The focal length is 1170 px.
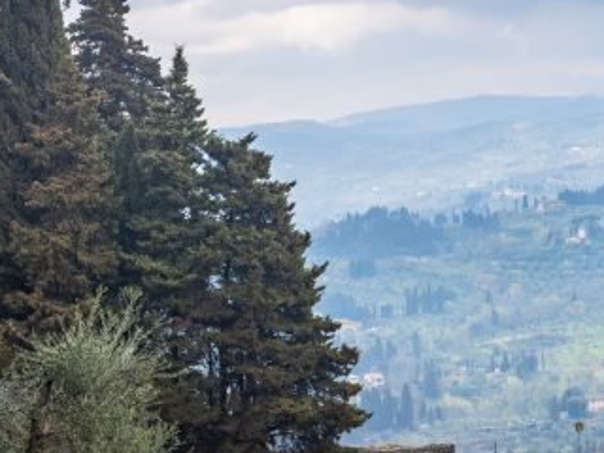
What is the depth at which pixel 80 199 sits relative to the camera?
39.9m

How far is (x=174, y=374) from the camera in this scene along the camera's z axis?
35.7 metres

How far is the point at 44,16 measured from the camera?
1720 inches

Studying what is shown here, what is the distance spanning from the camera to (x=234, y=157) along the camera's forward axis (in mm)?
41732

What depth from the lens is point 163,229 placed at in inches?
1613

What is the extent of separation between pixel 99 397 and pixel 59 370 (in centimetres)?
63

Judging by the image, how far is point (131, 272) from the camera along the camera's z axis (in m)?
40.6

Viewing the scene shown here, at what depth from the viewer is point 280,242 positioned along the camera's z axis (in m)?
40.7

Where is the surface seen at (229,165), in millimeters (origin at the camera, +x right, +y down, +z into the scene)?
(-2440, -2091, 41613)

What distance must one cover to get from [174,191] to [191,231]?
183 centimetres

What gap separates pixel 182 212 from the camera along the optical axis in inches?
1661

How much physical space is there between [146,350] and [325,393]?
8877 mm

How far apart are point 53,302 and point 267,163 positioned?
364 inches

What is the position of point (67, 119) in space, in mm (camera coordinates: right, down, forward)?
(-7962, -3610, 42215)

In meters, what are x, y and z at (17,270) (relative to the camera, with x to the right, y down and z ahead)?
(-9.15, 1.51, 39.85)

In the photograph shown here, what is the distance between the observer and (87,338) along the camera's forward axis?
16581mm
